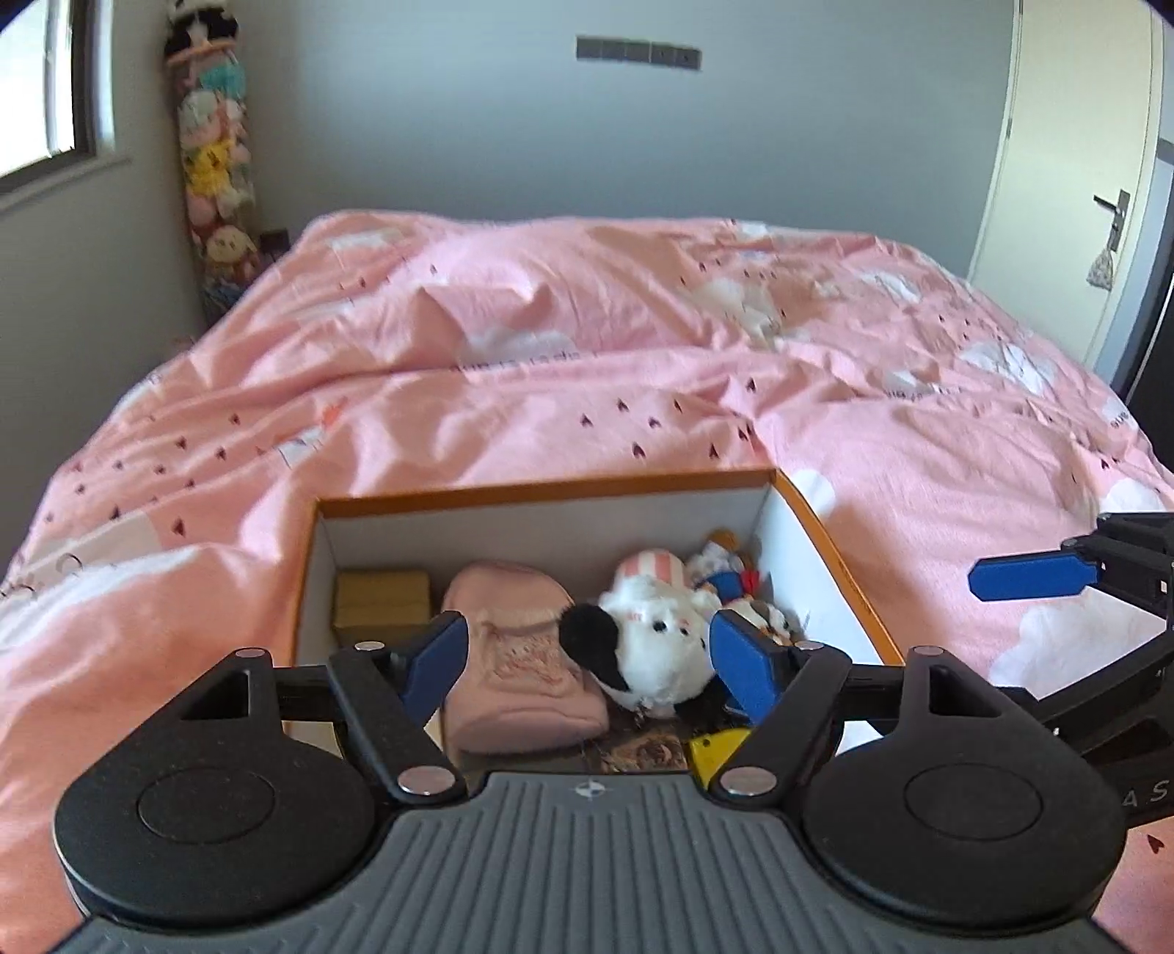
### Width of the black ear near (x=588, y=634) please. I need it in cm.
approx. 2.8 centimeters

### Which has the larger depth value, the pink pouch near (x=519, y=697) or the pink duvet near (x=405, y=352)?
the pink duvet

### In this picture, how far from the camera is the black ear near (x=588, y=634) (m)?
approx. 0.291 meters

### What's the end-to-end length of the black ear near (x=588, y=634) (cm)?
approx. 4.2 centimeters

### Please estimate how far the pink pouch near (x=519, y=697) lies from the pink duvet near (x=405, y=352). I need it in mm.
approx. 449 millimeters

